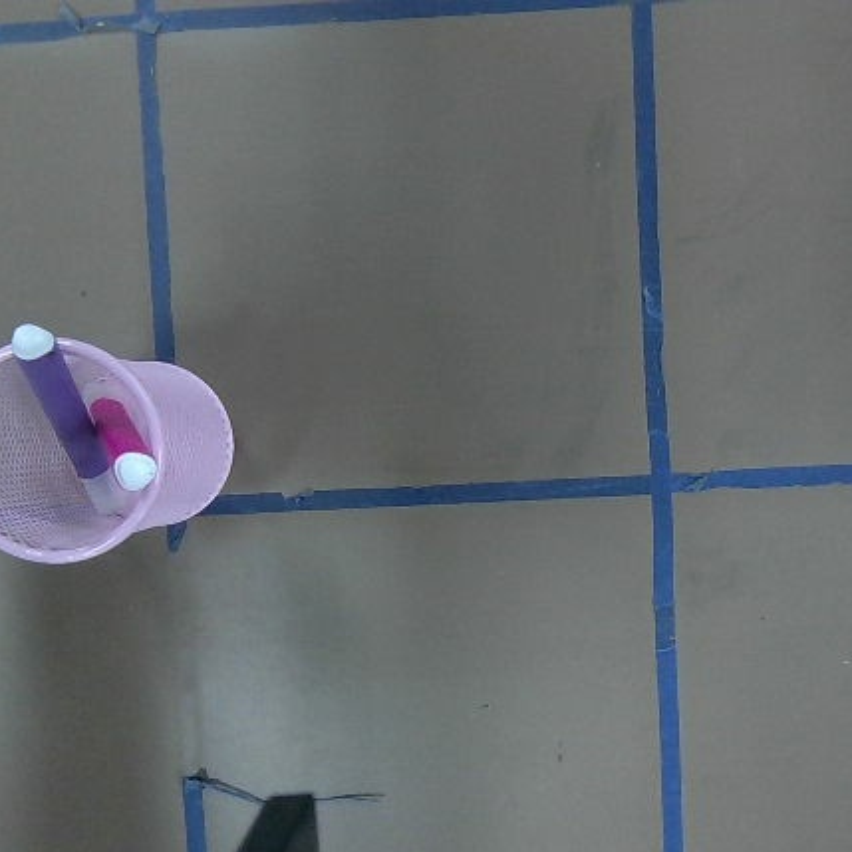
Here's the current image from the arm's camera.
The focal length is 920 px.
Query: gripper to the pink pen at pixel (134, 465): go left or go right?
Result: left
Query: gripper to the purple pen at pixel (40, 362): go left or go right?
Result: left
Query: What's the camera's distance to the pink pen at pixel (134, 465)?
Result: 0.35 meters
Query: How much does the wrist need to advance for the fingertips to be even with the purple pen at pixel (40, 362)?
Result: 0.20 meters
